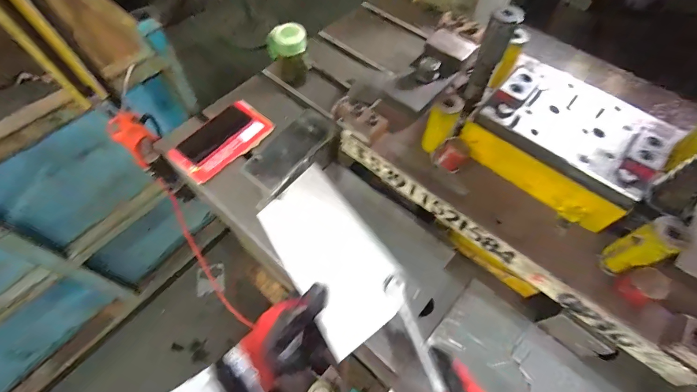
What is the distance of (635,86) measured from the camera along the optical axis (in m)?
1.155

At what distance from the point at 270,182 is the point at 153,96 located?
0.677m

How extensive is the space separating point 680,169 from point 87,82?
97.1cm

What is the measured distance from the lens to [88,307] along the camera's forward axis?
1.291 meters

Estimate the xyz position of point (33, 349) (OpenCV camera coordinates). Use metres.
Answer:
(-1.101, 0.538, 1.190)

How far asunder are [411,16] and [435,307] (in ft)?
2.575

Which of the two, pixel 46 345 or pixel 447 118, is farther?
pixel 46 345

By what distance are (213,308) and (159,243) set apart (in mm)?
436

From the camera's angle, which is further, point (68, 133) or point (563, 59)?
point (563, 59)

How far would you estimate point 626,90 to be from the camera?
1.131 metres

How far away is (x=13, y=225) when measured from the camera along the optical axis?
0.899 meters

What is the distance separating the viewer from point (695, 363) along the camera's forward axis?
39.5 centimetres

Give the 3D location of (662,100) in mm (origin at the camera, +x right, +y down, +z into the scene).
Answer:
(1028, -313, 1114)

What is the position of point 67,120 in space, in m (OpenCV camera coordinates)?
(-0.700, -0.187, 0.846)

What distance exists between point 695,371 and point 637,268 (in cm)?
12.8

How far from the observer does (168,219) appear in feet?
4.490

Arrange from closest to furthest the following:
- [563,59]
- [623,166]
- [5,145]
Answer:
[623,166] → [5,145] → [563,59]

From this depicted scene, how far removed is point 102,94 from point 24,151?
11.72 inches

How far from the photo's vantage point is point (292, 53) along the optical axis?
758 mm

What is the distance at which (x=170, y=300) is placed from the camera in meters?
1.586

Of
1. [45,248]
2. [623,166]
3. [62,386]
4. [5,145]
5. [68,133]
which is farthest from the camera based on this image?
[62,386]

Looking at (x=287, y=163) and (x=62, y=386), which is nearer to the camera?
(x=287, y=163)

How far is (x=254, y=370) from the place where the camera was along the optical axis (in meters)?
0.379
